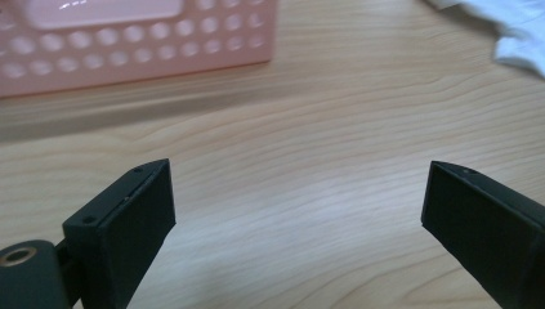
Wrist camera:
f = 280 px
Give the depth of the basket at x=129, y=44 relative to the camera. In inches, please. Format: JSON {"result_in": 7.0}
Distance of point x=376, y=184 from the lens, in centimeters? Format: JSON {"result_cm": 16.2}
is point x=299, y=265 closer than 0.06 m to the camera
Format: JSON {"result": false}
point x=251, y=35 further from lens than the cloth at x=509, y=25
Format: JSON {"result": false}
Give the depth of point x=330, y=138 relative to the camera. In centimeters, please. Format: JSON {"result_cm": 17.9}
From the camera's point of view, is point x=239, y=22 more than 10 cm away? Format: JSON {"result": true}
